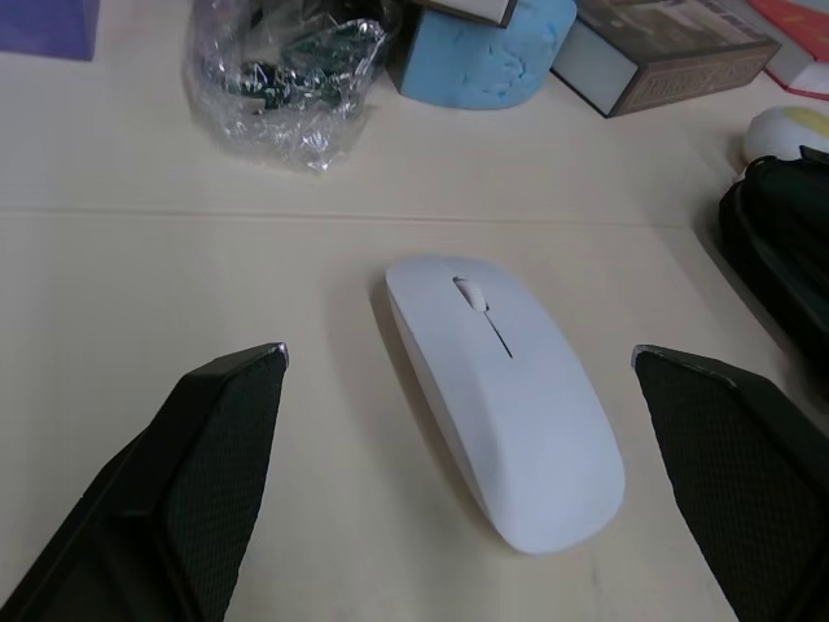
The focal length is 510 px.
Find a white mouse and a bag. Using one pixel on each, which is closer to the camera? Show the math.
White mouse: at (513, 402), depth: about 16.9 cm
Bag: at (775, 210), depth: about 27.9 cm
Comparison: 16.9 < 27.9
Answer: white mouse
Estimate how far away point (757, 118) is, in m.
0.391
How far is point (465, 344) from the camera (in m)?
0.179
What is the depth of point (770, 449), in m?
0.064
